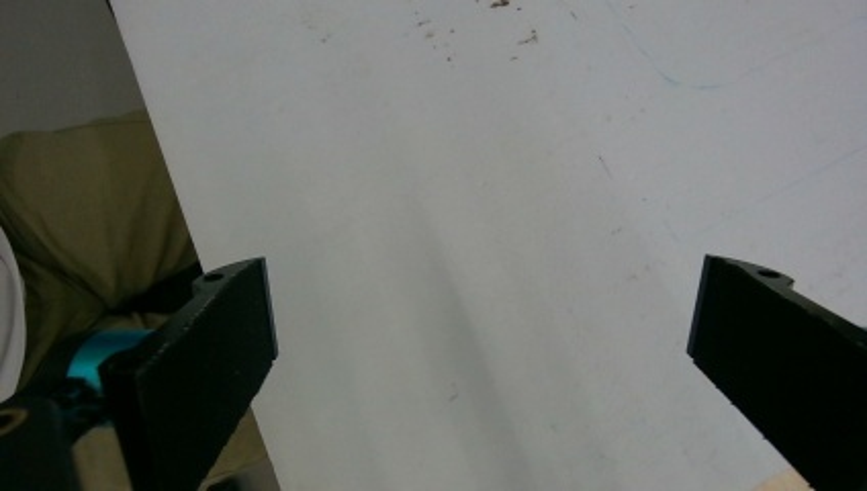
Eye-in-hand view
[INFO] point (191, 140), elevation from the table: 0 cm
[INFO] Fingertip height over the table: 13 cm
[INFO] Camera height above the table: 24 cm
